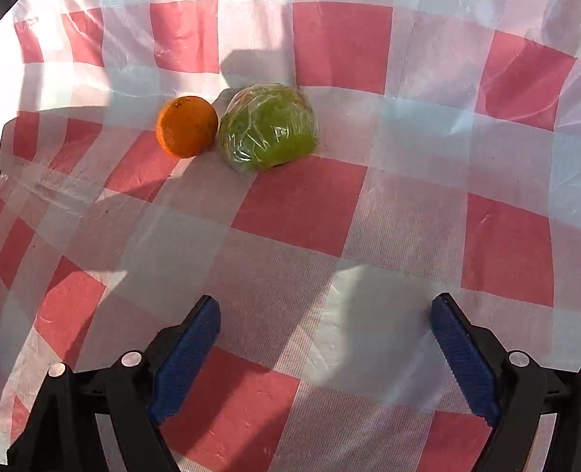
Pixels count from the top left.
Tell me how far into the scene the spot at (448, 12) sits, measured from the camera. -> 10.2 cm
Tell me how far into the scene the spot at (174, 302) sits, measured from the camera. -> 13.1 cm
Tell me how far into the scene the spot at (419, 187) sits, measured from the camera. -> 14.2 cm
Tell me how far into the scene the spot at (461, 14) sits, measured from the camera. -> 9.9 cm
